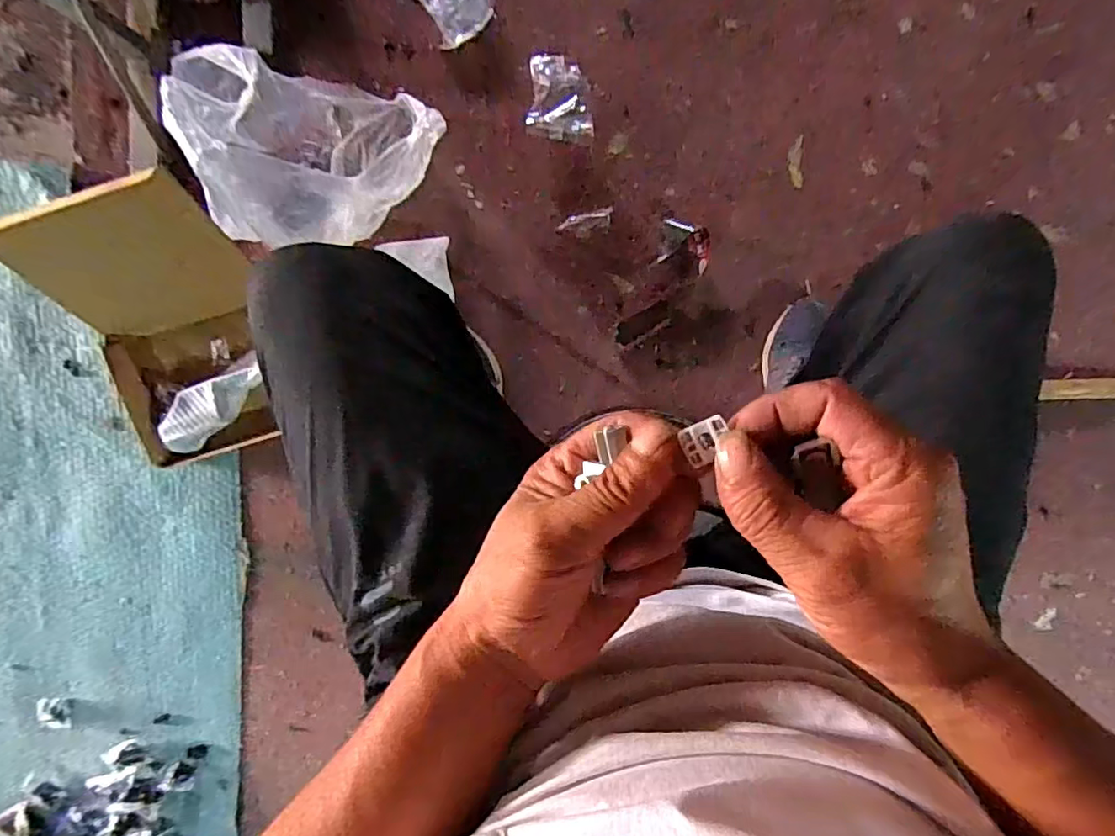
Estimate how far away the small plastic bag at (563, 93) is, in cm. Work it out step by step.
Edge pixels: (559, 54), (559, 141)
Physical size ≈ 12.1 cm
Apparent size = 141 - 54 = 87 px
Focal length ≈ 590 px
Distance = focal length · physical size / apparent size = 590 · 12.1 / 87 = 82.1 cm
